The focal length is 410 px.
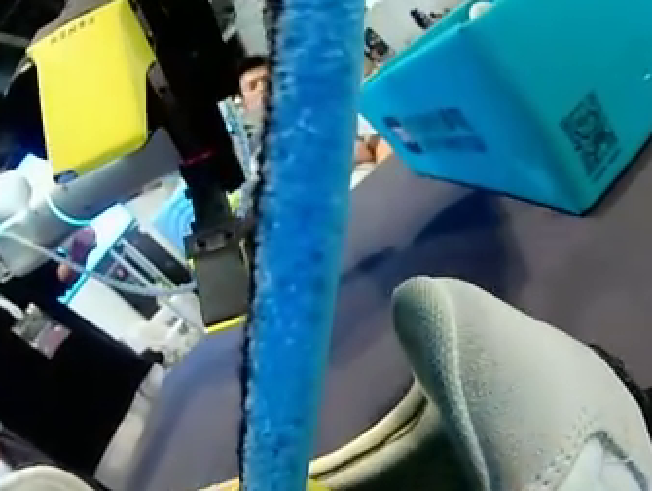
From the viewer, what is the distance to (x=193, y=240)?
167 mm

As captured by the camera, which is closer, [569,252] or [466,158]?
[569,252]

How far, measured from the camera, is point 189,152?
0.622 ft

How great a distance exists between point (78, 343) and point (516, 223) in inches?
35.75

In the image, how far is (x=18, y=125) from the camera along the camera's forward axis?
0.498 ft

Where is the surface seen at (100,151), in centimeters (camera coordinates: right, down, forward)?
(-4.2, -2.0, 6.9)

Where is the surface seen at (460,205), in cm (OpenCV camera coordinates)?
(13.4, -4.3, 39.6)

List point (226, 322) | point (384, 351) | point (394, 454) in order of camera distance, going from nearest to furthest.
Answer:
point (394, 454), point (226, 322), point (384, 351)

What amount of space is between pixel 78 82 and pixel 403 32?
796.9 centimetres

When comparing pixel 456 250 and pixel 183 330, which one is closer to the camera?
pixel 456 250

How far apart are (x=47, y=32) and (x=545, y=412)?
0.444 feet

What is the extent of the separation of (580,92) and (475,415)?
0.792ft

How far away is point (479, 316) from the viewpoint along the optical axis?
0.238ft

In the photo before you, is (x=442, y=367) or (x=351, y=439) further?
(x=351, y=439)

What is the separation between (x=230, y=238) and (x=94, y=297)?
4794mm

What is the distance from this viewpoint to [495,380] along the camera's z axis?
2.65 inches

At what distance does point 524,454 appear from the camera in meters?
0.063

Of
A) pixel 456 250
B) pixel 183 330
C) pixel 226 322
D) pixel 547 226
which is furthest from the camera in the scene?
pixel 183 330

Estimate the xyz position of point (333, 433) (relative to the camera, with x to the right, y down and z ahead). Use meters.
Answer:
(0.007, 0.130, 0.265)

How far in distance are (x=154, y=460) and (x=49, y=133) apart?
1.855ft

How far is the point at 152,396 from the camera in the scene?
84.3 cm

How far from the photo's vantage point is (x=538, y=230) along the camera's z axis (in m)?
0.267

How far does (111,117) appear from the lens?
0.228ft
